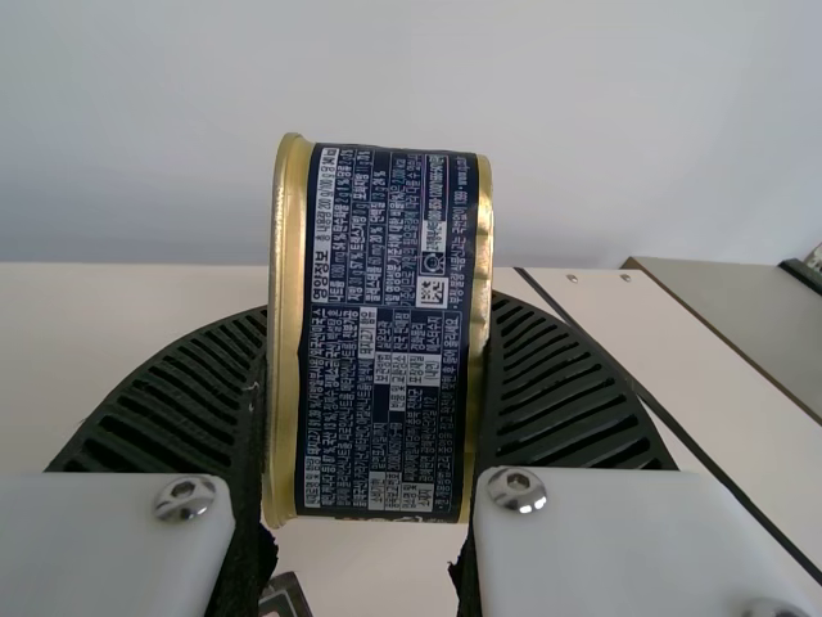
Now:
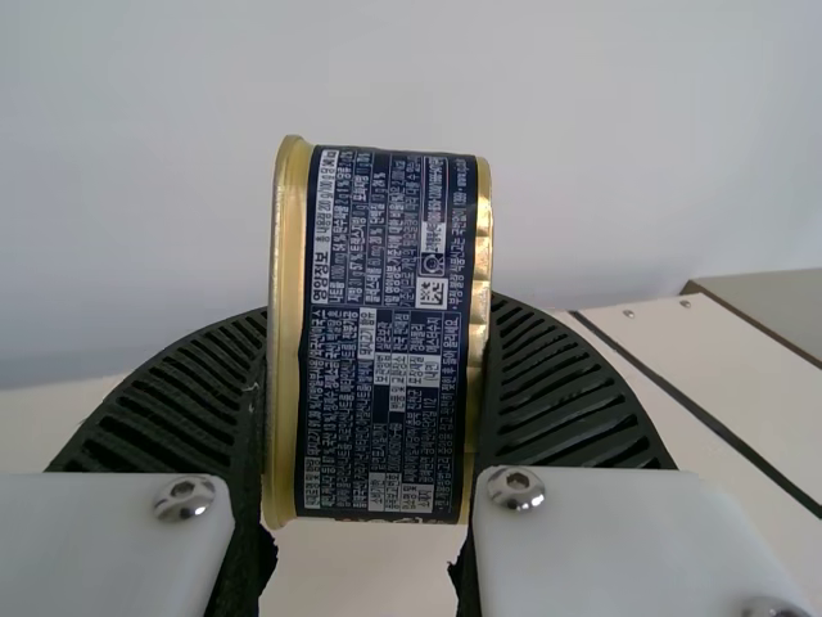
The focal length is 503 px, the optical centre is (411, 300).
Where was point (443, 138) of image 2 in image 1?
[412, 50]
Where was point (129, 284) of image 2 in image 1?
[9, 155]
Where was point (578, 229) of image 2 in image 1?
[536, 185]
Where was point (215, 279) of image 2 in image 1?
[125, 169]
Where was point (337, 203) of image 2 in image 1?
moved
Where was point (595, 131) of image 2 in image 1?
[571, 79]
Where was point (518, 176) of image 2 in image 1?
[485, 113]
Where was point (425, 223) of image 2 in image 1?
moved
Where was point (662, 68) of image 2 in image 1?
[648, 23]
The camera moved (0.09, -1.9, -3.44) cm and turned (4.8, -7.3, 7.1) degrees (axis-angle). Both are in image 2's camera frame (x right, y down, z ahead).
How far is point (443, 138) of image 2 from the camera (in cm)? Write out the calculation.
Match in image 1: (412, 50)
Lens distortion: small
With the camera's turn undone = (412, 50) rotated by (-4.8, 7.3, -7.1) degrees = (448, 97)
Parallax in y = 97 − 138 = -41 px
Pixels from centre = 97 − 300 = -203 px
Depth = (focal length × move down − pixels from centre × move ahead) ÷ parallax = (503 × (-1.9) − (-203) × (-3.44)) ÷ (-41) = (-955.7 − 698.32) ÷ (-41) = -1654.02 ÷ (-41) = 40.3 cm
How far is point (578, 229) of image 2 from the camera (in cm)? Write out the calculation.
Match in image 1: (536, 185)
Lens distortion: small
With the camera's turn undone = (536, 185) rotated by (-4.8, 7.3, -7.1) degrees = (591, 206)
Parallax in y = 206 − 229 = -23 px
Pixels from centre = 206 − 300 = -94 px
Depth = (focal length × move down − pixels from centre × move ahead) ÷ parallax = (503 × (-1.9) − (-94) × (-3.44)) ÷ (-23) = (-955.7 − 323.36) ÷ (-23) = -1279.06 ÷ (-23) = 55.6 cm
